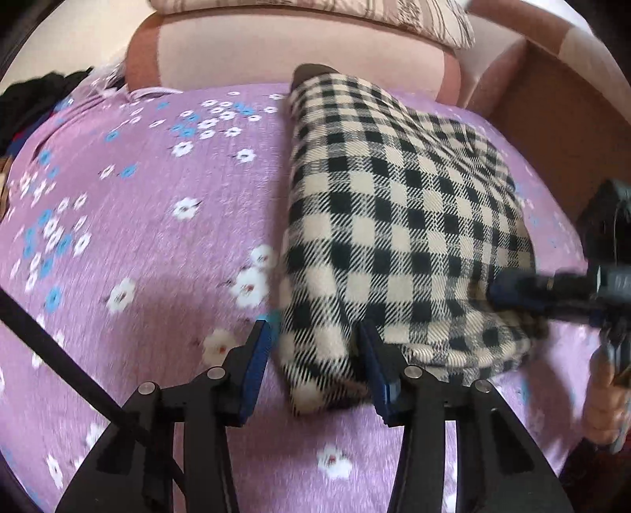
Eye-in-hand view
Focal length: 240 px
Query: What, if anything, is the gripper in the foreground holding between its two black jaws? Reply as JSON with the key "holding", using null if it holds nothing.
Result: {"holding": null}
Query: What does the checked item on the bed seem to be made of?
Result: It seems to be made of soft woven fabric.
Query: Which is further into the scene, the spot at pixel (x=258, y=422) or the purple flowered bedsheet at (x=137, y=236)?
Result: purple flowered bedsheet at (x=137, y=236)
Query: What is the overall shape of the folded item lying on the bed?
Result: It is roughly rectangular, with rounded, uneven edges.
